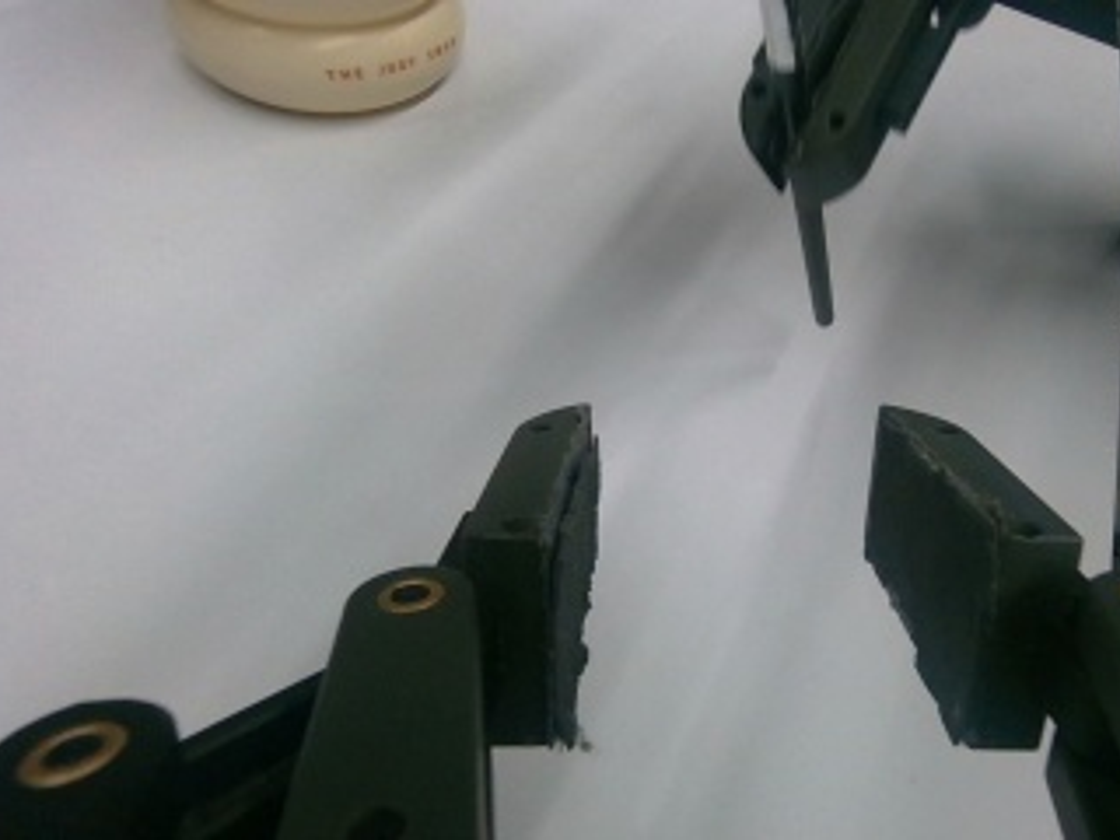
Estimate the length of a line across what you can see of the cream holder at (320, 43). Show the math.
Physical size ≈ 9.3 cm
Opposite edges: (183, 57), (456, 57)
Size in the image = 456 - 183 = 273 px
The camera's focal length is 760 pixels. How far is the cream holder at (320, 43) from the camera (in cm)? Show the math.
Distance = focal length × physical size / size in the image = 760 × 9.3 / 273 = 25.9 cm
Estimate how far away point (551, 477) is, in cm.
8.5
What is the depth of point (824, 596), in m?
0.200
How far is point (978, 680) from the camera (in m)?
0.076
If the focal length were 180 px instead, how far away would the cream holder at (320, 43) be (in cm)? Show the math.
Distance = focal length × physical size / size in the image = 180 × 9.3 / 273 = 6.1 cm
